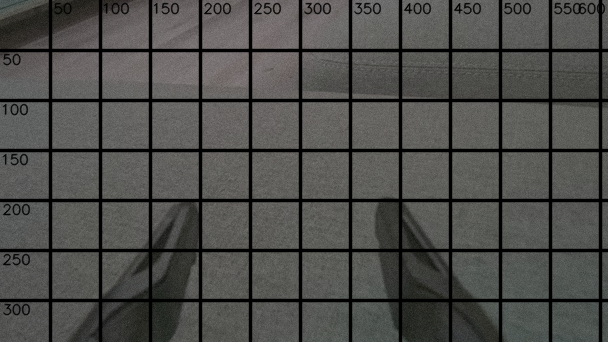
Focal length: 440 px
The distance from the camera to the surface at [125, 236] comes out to 6.4 in.
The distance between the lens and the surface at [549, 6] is 16.9 in.
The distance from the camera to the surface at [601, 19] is 15.6 in.
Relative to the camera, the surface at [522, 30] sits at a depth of 16.1 in.
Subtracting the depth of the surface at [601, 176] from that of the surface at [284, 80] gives 43.5 in.
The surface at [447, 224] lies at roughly 6.0 in from the camera.
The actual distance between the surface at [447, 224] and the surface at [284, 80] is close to 45.9 in.
